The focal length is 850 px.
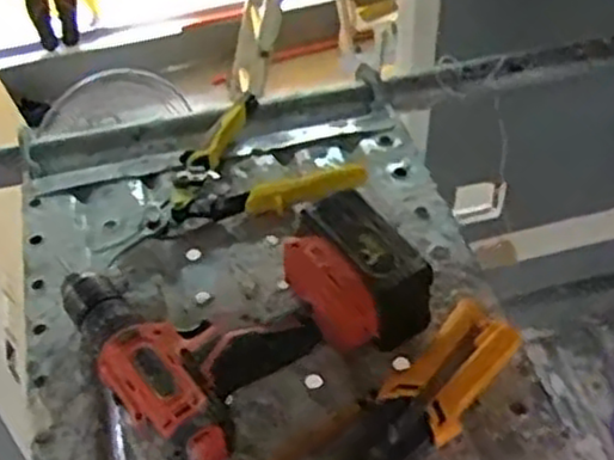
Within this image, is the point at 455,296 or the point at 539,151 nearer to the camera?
the point at 455,296

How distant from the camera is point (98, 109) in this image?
97.35 inches

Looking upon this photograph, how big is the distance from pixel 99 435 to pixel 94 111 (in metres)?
1.958

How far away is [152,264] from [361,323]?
0.696ft

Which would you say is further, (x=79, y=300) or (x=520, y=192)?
(x=520, y=192)

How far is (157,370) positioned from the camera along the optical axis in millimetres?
583

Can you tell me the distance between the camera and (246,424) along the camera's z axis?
2.028 ft

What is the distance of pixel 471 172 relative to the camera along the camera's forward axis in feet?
5.237

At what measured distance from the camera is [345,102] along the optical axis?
908 mm

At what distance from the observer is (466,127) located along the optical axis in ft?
5.010

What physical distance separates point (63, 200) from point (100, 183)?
39mm

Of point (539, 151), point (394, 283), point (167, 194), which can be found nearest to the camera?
point (394, 283)

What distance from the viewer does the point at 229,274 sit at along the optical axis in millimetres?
725

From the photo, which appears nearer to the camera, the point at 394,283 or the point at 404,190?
the point at 394,283

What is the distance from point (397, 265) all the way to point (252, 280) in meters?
0.150

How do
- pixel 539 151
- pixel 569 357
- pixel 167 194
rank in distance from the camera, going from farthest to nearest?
pixel 539 151 → pixel 569 357 → pixel 167 194

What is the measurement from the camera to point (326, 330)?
0.624m

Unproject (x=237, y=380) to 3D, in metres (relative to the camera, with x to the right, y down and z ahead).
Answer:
(-0.050, 0.108, 0.606)

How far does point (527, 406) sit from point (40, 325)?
38.7 cm

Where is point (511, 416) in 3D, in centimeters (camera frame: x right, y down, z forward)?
(14.6, 13.3, 61.7)

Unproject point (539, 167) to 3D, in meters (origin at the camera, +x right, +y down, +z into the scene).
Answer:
(0.435, -0.116, 1.639)

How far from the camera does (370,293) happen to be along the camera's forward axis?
0.605 meters

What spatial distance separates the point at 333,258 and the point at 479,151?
1004mm
